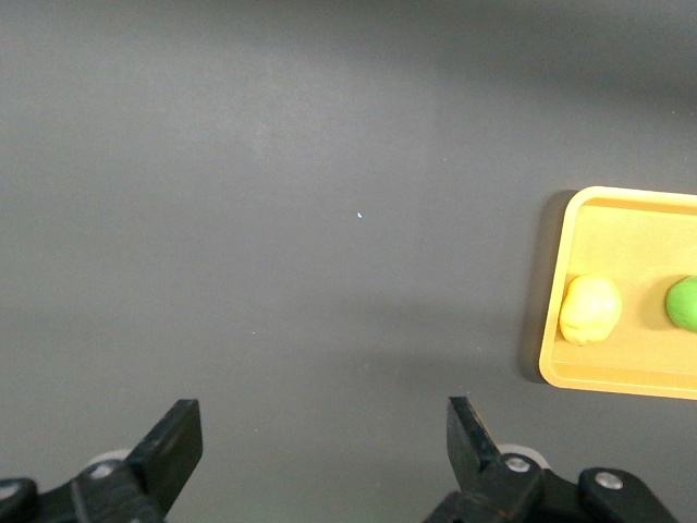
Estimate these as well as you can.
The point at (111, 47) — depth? 518mm.
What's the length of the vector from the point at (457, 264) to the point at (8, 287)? 611mm.
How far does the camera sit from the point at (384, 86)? 521mm.
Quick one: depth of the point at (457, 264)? 558mm.
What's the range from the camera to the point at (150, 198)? 549mm.
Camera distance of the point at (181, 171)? 543mm.
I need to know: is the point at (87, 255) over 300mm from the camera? Yes.
